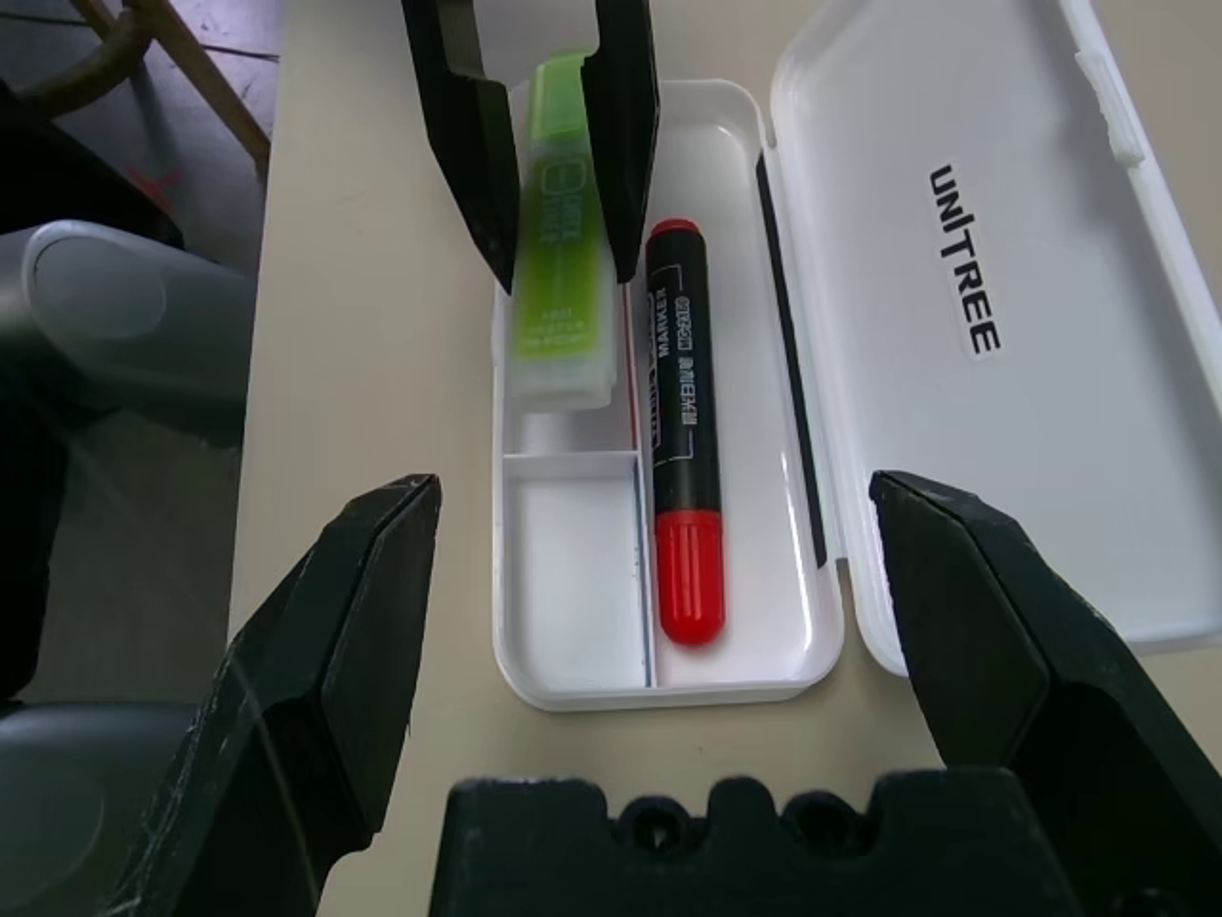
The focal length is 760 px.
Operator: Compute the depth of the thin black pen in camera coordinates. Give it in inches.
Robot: 8.3
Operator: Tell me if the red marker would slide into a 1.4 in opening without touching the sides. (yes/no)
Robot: Yes
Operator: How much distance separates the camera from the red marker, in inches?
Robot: 7.7
